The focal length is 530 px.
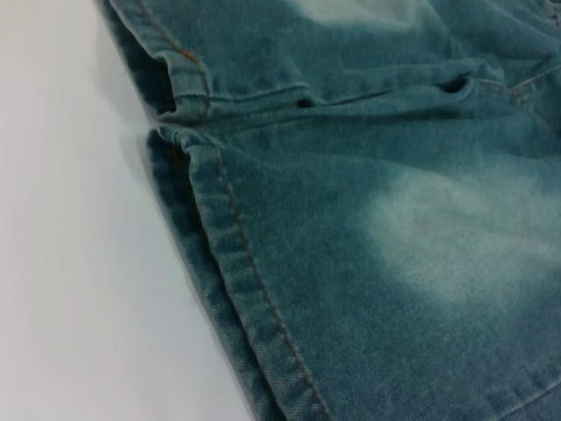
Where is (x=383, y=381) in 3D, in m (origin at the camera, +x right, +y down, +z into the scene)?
(0.046, 0.071, 0.225)

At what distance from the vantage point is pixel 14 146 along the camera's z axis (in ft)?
0.665

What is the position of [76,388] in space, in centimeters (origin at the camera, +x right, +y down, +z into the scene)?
(-6.3, 5.6, 17.2)

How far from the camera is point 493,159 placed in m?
0.348

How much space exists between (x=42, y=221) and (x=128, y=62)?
0.093 meters

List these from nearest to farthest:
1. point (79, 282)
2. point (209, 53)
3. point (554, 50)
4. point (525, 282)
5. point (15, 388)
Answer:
point (15, 388)
point (79, 282)
point (209, 53)
point (525, 282)
point (554, 50)

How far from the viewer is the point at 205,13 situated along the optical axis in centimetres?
27.1

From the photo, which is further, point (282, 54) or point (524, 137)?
point (524, 137)

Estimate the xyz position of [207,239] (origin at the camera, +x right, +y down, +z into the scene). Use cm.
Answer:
(-2.8, 1.0, 22.0)

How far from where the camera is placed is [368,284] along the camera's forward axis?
24.7 centimetres

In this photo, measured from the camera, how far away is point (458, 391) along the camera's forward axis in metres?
0.242

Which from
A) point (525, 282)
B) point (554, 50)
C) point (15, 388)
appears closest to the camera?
point (15, 388)

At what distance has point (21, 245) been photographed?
0.186 meters

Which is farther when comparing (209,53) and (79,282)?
(209,53)

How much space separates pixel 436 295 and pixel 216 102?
14.1 centimetres

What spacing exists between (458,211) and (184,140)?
16.8 cm

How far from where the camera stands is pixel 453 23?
0.409 m

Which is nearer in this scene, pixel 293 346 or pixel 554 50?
pixel 293 346

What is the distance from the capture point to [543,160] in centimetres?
37.4

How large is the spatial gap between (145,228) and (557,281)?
0.801ft

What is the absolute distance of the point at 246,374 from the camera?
0.656ft

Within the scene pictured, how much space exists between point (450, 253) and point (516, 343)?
55 mm

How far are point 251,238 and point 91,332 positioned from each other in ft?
0.244
